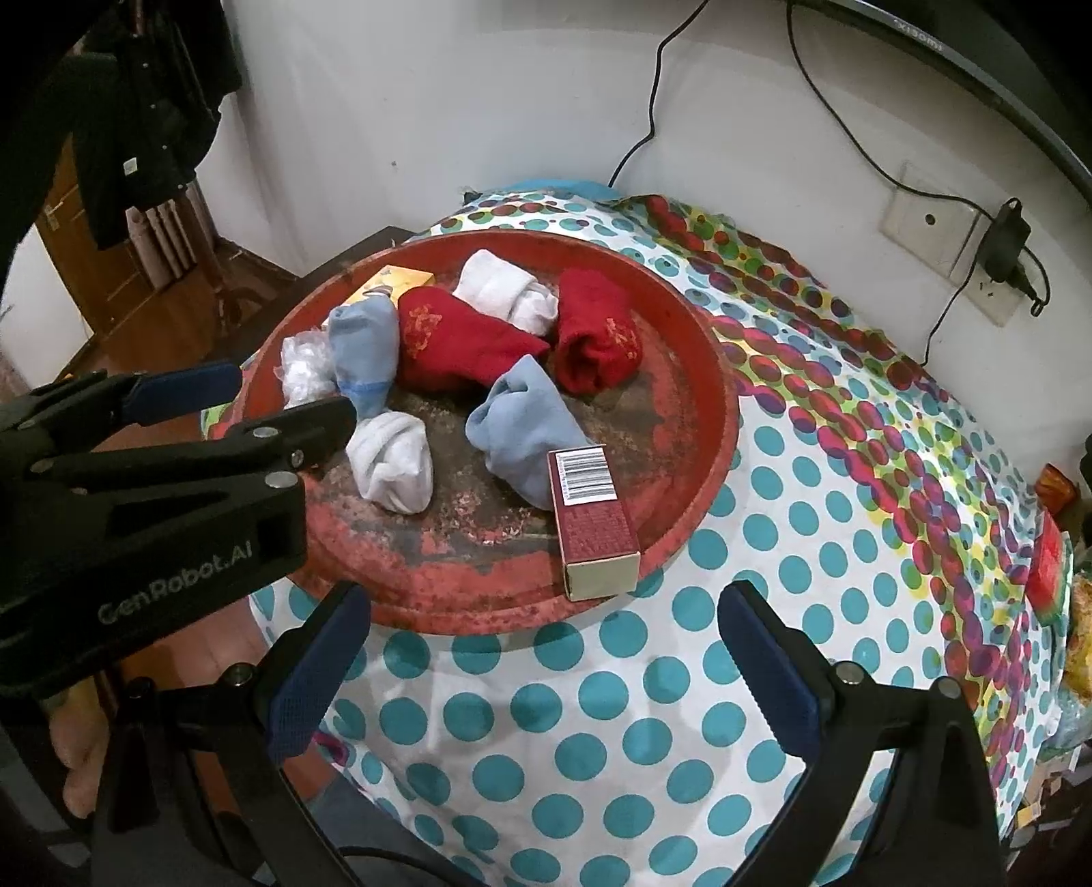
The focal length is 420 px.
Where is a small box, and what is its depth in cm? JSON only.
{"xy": [600, 555], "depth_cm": 14.7}
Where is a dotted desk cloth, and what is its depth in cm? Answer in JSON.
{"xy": [605, 746], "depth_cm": 16.5}
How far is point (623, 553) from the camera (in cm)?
14.6
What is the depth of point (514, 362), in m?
0.231
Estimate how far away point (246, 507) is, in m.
0.060
